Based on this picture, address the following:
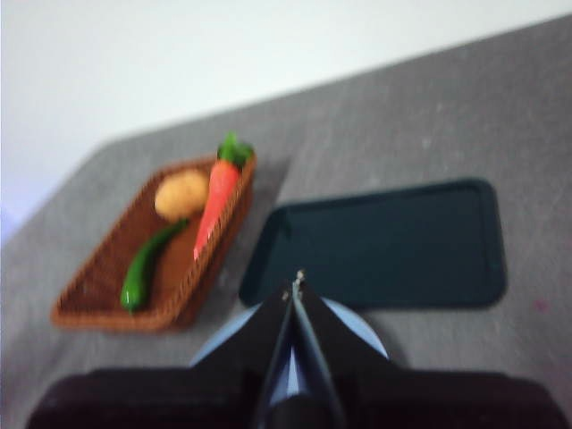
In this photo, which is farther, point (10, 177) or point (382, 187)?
point (10, 177)

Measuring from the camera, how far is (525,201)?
396 mm

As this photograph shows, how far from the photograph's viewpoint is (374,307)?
1.235ft

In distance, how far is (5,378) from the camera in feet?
1.68

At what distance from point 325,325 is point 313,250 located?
0.36 meters

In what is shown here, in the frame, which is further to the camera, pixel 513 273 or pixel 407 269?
pixel 407 269

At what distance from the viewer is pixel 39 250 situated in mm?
735

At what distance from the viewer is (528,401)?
0.175 ft

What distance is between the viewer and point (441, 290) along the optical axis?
360mm

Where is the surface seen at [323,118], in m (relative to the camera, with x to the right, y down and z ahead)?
(0.050, -0.159, 0.676)

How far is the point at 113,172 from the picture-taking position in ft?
2.84

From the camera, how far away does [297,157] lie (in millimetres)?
618

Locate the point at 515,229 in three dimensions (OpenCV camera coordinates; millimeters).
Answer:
(208, 15, 379)

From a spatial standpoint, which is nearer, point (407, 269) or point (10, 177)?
point (407, 269)

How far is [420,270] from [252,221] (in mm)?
245

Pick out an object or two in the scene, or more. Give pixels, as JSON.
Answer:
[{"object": "blue round plate", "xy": [361, 332]}]

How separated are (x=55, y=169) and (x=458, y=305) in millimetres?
1126

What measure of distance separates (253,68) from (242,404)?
31.41 inches
